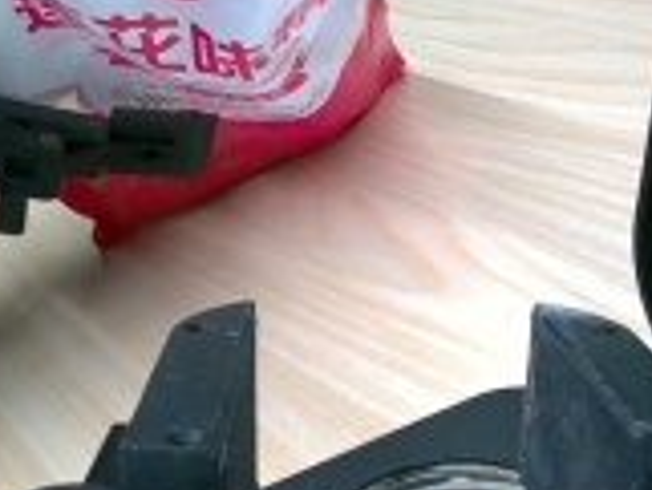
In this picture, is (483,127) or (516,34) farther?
(516,34)

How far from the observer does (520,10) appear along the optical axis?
402 millimetres

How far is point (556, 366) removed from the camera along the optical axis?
0.309 feet

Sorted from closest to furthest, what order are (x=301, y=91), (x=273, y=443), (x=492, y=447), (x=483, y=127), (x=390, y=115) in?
1. (x=492, y=447)
2. (x=273, y=443)
3. (x=301, y=91)
4. (x=483, y=127)
5. (x=390, y=115)

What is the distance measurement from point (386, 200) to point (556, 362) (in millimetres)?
242

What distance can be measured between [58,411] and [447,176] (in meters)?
0.167

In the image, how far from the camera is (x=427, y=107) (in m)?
0.370

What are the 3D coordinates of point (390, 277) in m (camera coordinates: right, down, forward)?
(0.022, 0.012, 0.303)

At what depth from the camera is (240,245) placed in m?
0.346

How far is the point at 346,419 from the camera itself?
0.864 feet

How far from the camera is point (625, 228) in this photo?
0.928ft

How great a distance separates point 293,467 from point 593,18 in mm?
234

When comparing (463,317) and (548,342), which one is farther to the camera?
(463,317)

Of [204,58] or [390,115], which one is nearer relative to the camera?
[204,58]

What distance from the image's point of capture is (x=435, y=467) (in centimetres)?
14.6

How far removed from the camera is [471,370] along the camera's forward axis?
26.2 centimetres

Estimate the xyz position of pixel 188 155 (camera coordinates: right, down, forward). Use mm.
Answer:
(-48, -30, 309)

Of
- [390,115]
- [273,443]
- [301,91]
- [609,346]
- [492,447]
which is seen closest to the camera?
[609,346]

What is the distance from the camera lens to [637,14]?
0.368 meters

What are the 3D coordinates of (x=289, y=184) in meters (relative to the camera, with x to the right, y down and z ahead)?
(-0.015, -0.024, 0.364)

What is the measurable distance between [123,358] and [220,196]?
87 mm

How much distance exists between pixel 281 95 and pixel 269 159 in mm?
81

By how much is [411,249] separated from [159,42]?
0.356ft
